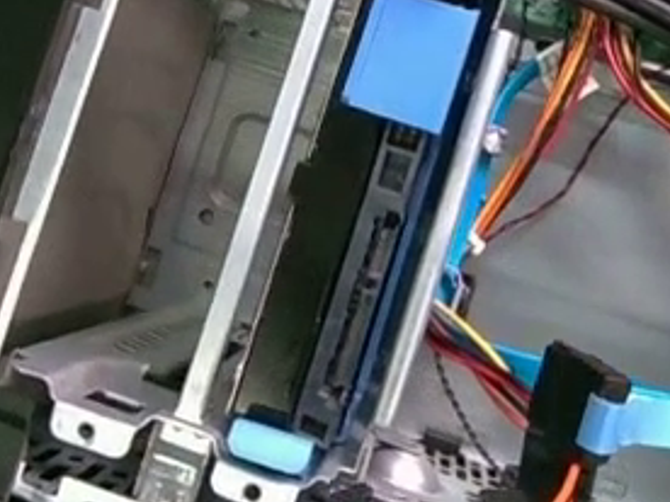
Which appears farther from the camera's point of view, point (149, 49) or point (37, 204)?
point (149, 49)

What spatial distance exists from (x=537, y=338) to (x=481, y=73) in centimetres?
16.8

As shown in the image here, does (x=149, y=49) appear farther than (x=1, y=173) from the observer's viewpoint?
Yes

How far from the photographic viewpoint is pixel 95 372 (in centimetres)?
22.8

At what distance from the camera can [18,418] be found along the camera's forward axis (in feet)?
0.634

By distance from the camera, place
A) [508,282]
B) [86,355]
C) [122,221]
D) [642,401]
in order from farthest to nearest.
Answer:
[508,282] > [122,221] > [86,355] > [642,401]

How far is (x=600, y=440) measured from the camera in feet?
0.467

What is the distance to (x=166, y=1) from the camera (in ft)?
0.952

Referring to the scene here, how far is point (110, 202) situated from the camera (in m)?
0.297

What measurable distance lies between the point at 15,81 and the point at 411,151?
0.262 feet

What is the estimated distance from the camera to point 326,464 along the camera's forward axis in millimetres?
205

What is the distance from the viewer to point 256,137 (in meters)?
0.355

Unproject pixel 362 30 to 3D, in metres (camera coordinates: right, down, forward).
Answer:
(0.006, -0.046, 0.197)

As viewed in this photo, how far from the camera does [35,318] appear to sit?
25.5 centimetres

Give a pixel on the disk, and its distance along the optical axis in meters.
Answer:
(375, 251), 0.201 meters

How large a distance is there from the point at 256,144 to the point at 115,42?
0.101 m

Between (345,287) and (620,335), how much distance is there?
0.585 feet

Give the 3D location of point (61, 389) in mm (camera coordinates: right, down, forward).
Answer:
(-57, 29, 208)
